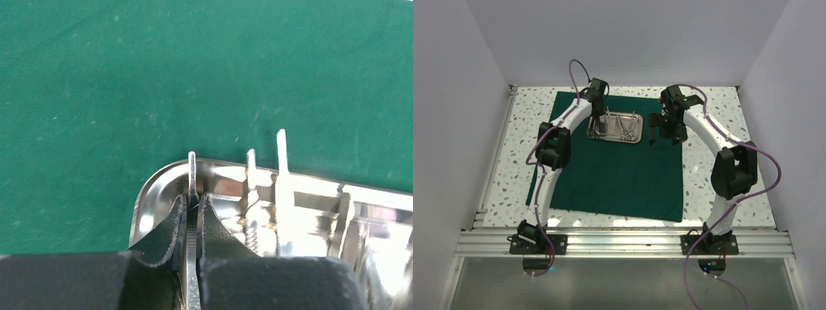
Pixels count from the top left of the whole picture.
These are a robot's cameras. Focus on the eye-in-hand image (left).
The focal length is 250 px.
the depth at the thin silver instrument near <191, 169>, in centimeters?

14.1 centimeters

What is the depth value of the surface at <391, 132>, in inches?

5.9 inches

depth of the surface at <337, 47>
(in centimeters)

14.0 centimeters

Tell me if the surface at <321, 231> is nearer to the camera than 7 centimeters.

no

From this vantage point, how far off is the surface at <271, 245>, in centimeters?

15.5 centimeters

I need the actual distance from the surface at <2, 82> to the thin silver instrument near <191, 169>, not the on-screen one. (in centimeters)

11.5 centimeters

